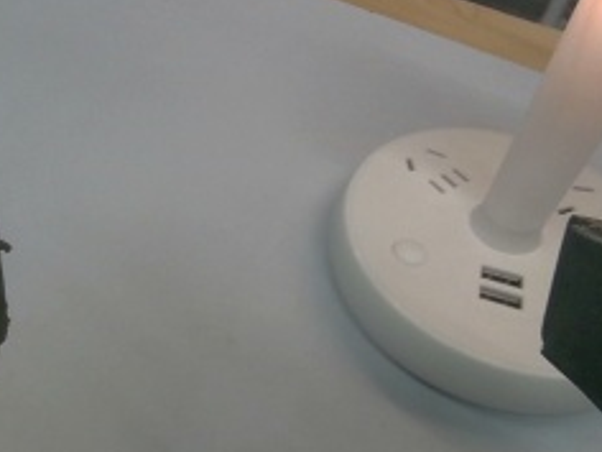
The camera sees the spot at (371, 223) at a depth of 0.208 m.
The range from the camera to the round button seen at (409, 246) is 0.202 m.
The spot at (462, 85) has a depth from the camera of 0.320 m.
